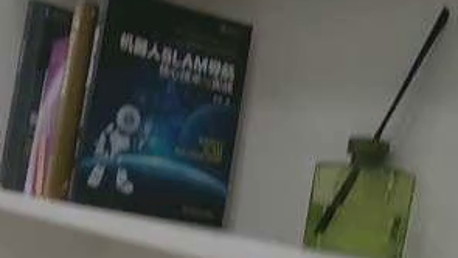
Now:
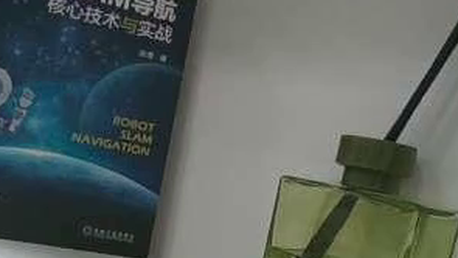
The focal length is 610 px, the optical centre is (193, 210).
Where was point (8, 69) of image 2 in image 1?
[138, 109]
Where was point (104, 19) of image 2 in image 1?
[192, 77]
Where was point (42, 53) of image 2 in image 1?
[157, 99]
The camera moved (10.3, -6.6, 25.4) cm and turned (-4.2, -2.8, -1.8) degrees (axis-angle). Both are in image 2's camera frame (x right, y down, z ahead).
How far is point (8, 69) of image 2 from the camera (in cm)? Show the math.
In image 1: (138, 109)
Lens distortion: small
Without the rotation = (138, 109) rotated by (4.2, 2.8, 1.8) degrees = (171, 62)
Parallax in x = 171 − 8 = 163 px
Pixels from centre = 171 − 193 = -22 px
Depth = (focal length × move right − pixels from centre × move ahead) ÷ parallax = (610 × 10.3 − (-22) × 25.4) ÷ 163 = (6283 − (-558.8)) ÷ 163 = 6841.8 ÷ 163 = 42.0 cm
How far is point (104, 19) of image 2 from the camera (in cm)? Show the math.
In image 1: (192, 77)
Lens distortion: small
Without the rotation = (192, 77) rotated by (4.2, 2.8, 1.8) degrees = (227, 30)
Parallax in x = 227 − 104 = 123 px
Pixels from centre = 227 − 193 = 34 px
Depth = (focal length × move right − pixels from centre × move ahead) ÷ parallax = (610 × 10.3 − 34 × 25.4) ÷ 123 = (6283 − 863.6) ÷ 123 = 5419.4 ÷ 123 = 44.1 cm
